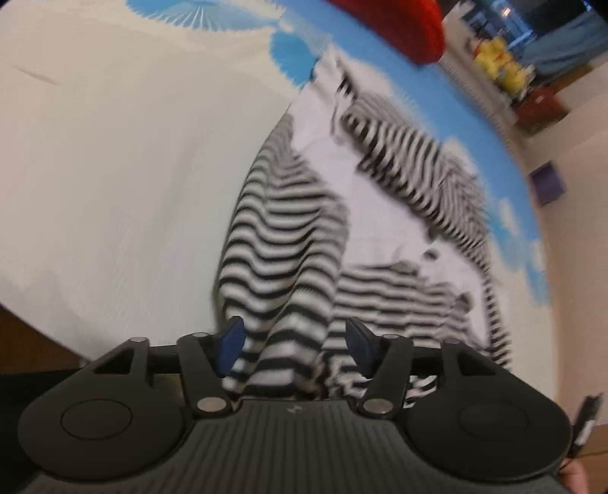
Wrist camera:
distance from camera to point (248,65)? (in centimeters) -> 32.2cm
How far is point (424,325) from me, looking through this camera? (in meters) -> 0.318m
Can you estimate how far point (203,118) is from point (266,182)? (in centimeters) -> 10.1cm
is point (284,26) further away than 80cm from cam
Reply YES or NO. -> NO
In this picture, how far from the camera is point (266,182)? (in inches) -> 10.6in
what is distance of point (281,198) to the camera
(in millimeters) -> 268mm
